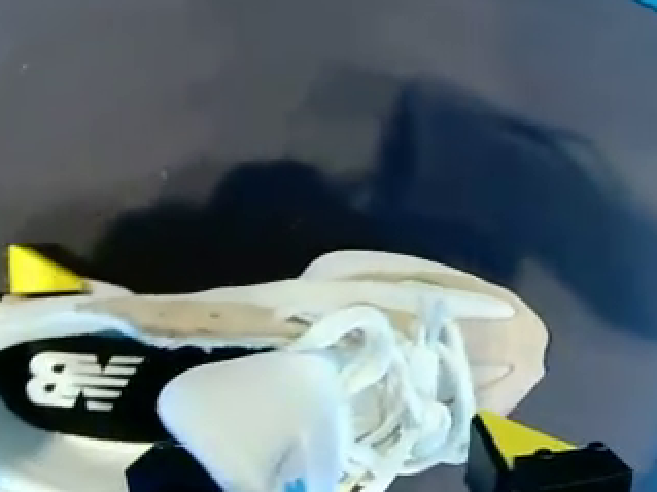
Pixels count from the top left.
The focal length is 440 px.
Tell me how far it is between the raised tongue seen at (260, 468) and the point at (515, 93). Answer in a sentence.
The point at (515, 93) lies at a distance from the raised tongue seen at (260, 468) of about 253 mm.
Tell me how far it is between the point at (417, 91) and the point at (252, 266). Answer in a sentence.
The point at (252, 266) lies at a distance from the point at (417, 91) of about 131 mm.
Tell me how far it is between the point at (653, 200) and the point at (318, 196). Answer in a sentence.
The point at (318, 196) lies at a distance from the point at (653, 200) of about 270 mm.
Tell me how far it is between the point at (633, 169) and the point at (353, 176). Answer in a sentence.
The point at (353, 176) lies at a distance from the point at (633, 169) of about 224 mm.
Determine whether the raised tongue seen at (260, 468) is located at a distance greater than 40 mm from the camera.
yes
